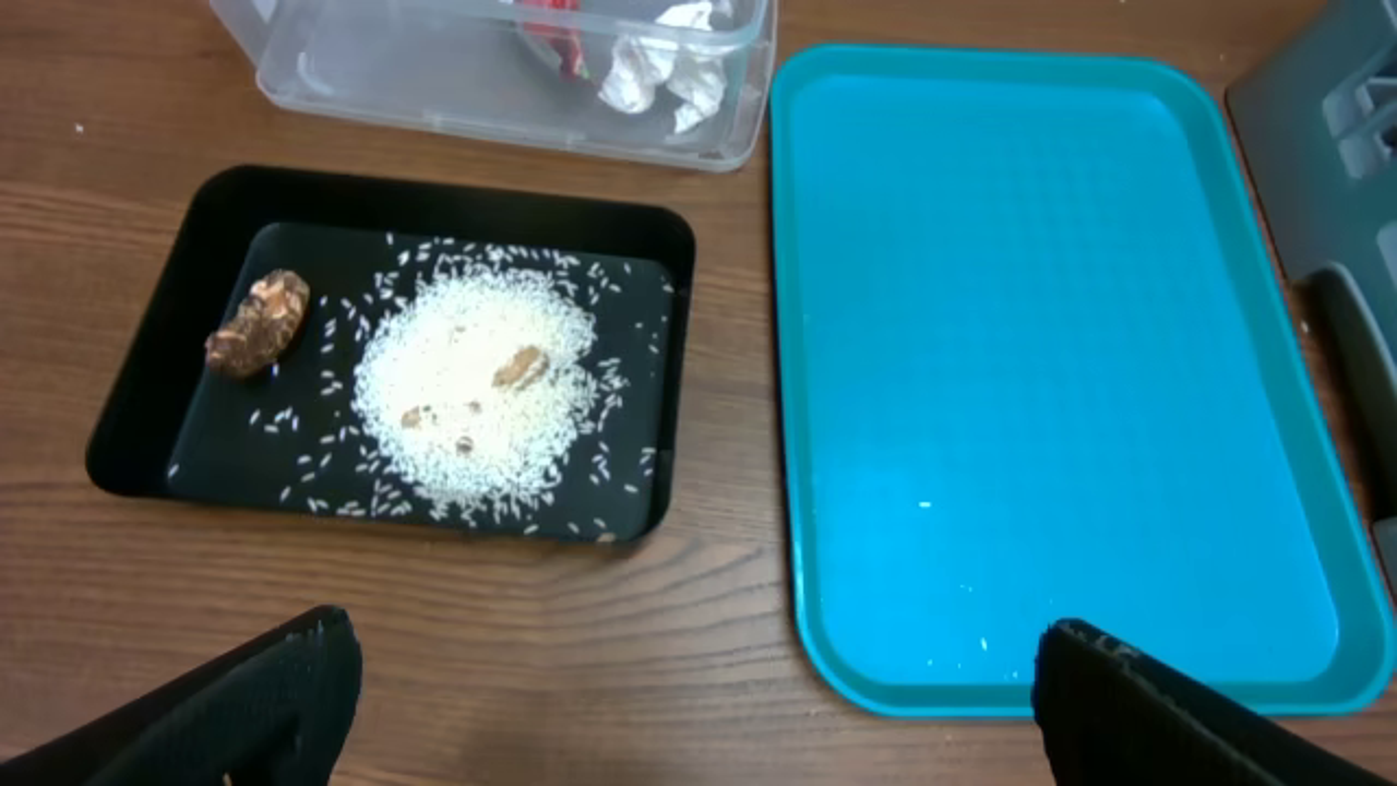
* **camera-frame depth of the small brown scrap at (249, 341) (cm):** 36
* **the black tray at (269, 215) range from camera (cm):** 40
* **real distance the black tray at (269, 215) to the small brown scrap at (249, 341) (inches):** 4
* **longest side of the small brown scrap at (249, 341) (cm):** 6
